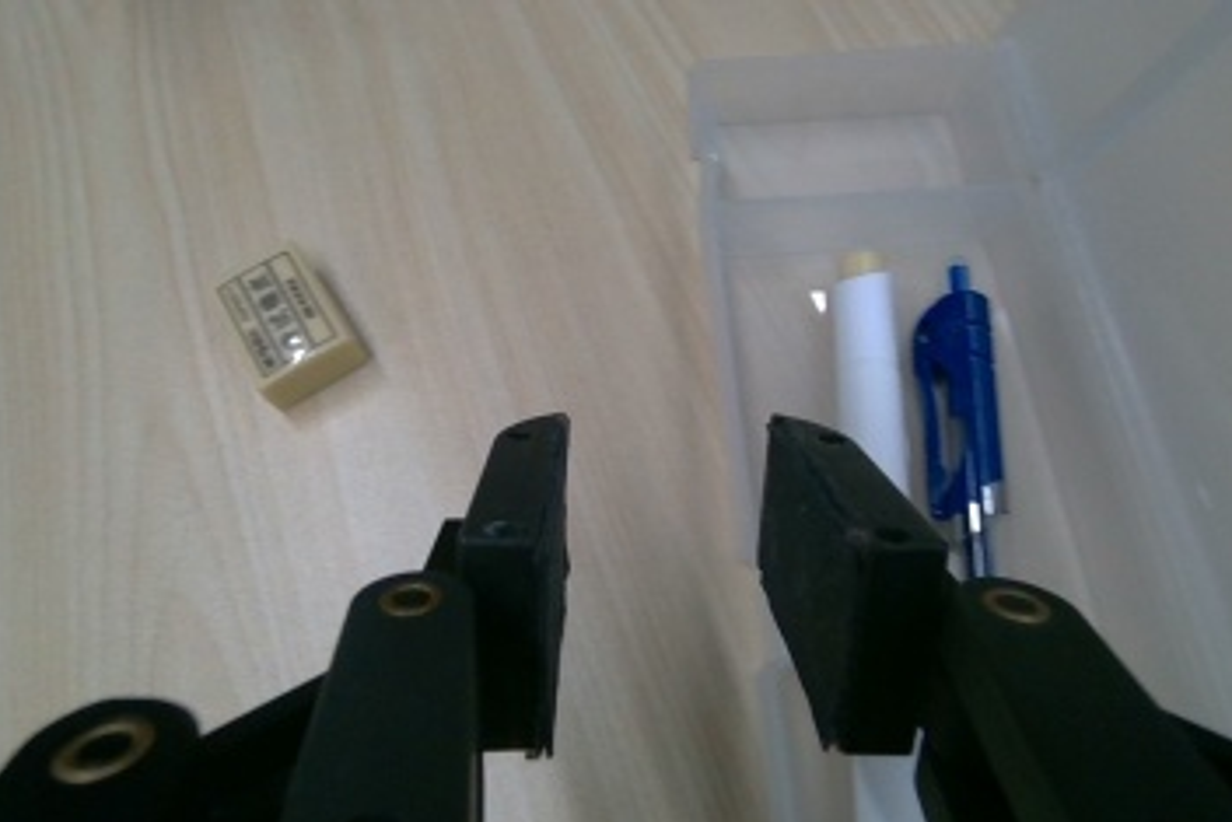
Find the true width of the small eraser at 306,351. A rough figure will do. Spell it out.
two centimetres
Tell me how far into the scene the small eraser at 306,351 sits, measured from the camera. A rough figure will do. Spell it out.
sixteen centimetres
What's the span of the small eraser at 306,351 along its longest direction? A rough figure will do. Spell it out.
three centimetres
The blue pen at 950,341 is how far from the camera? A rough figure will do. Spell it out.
sixteen centimetres
